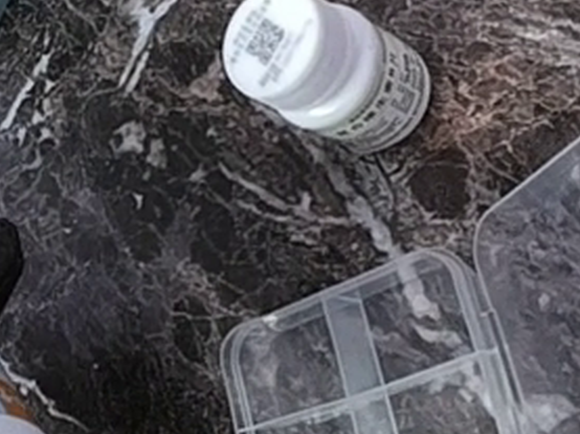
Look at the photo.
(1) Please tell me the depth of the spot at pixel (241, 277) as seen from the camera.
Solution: 20.1 centimeters
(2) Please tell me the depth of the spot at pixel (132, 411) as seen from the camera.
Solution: 21.4 centimeters
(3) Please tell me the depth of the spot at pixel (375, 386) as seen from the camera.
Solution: 17.3 centimeters
